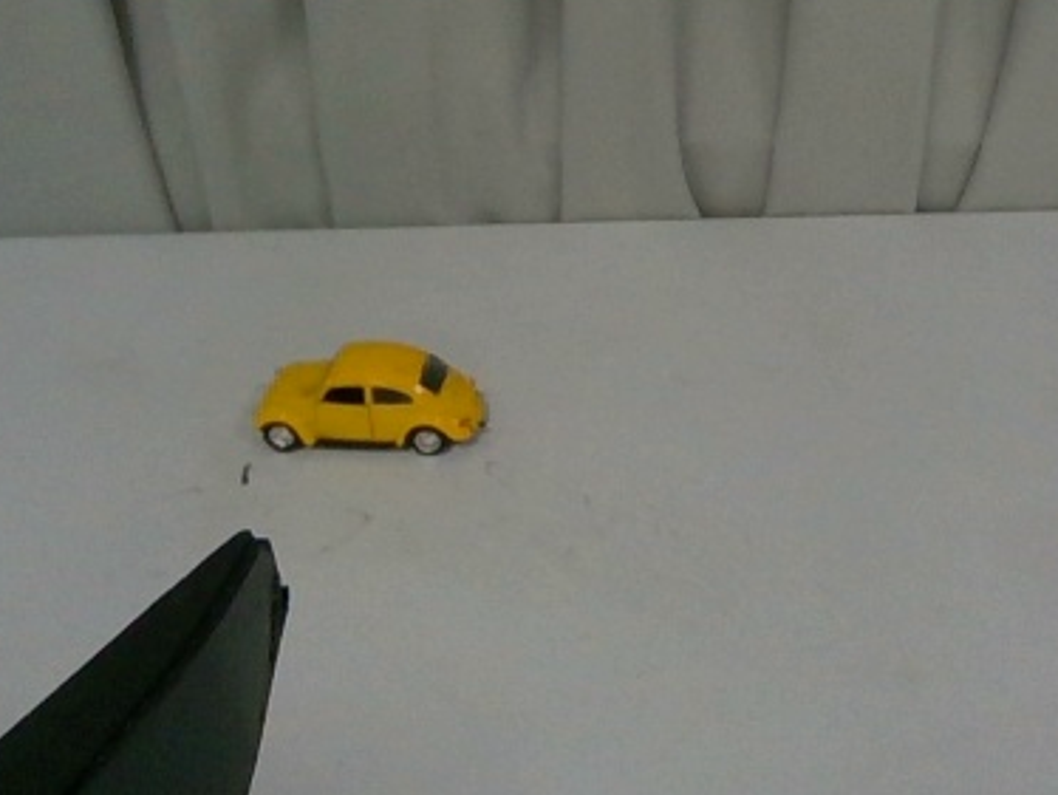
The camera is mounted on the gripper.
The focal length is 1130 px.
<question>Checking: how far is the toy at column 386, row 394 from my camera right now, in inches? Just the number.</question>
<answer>18.9</answer>
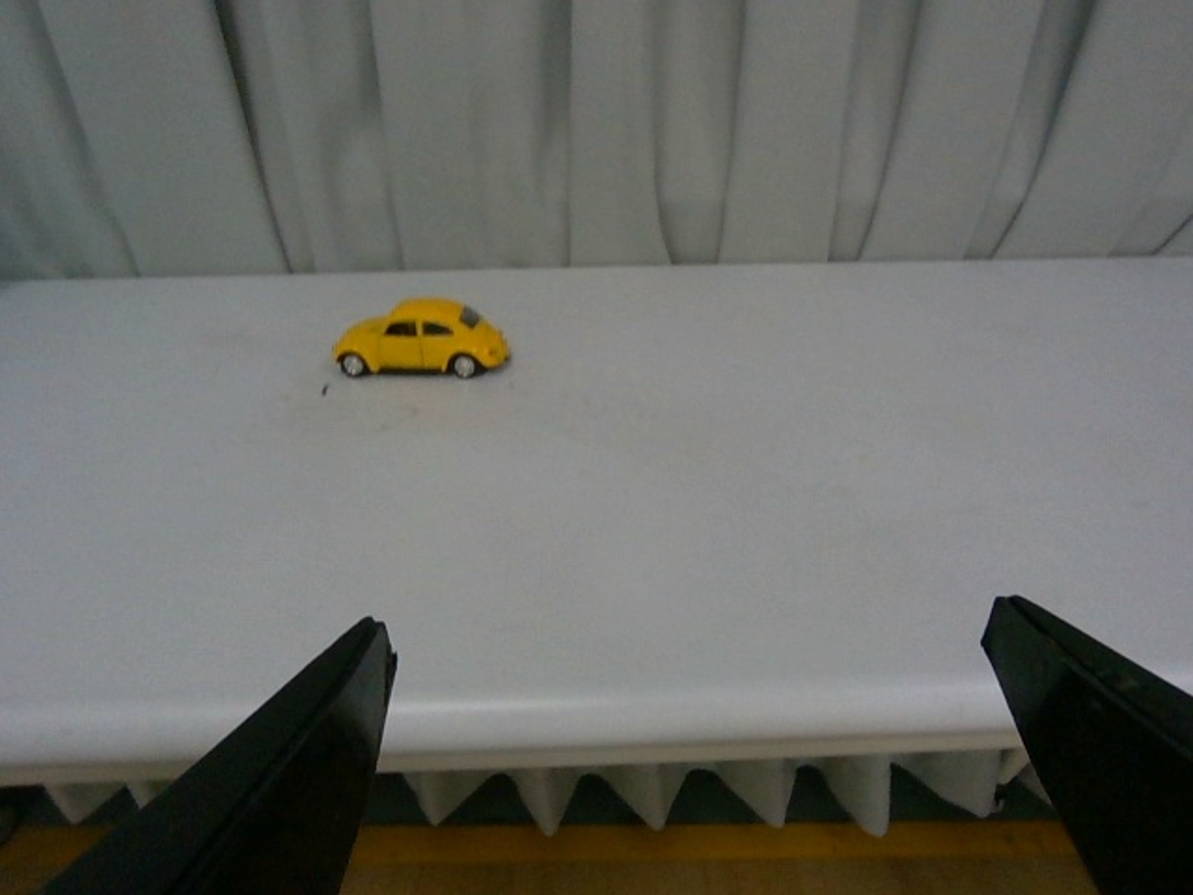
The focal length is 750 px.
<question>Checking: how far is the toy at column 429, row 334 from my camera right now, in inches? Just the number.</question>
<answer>20.1</answer>
